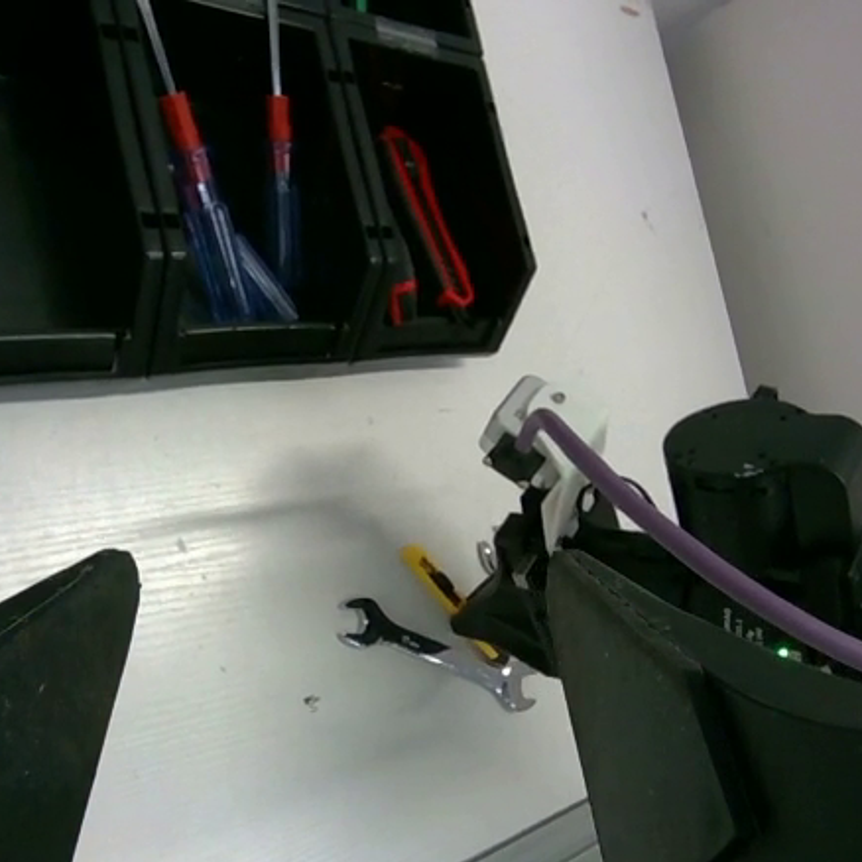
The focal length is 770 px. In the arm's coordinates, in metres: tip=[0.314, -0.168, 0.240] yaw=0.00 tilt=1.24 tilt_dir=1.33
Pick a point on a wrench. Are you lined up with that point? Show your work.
Wrench: at (502, 679)
Spot straight below the gripper: (47, 642)
Offset right in the picture ≈ 0.278 m
Offset up in the picture ≈ -0.013 m
Picture right, in the arm's axes = (cos(yaw), sin(yaw)) = (cos(0.00), sin(0.00)) = (1.000, 0.000)
Picture up, in the arm's axes = (-sin(yaw), cos(yaw)) = (0.000, 1.000)
Move = offset right · picture right + offset up · picture up = 0.278 · (1.000, 0.000) + (-0.013) · (0.000, 1.000) = (0.278, -0.013) m
Target = tip + move = (0.314, -0.168) + (0.278, -0.013) = (0.592, -0.181) m
Distance to move = √(0.278² + (-0.013)²) = 0.278 m
Lined up (within 0.02 m)? 0.278 ≥ 0.02, so no
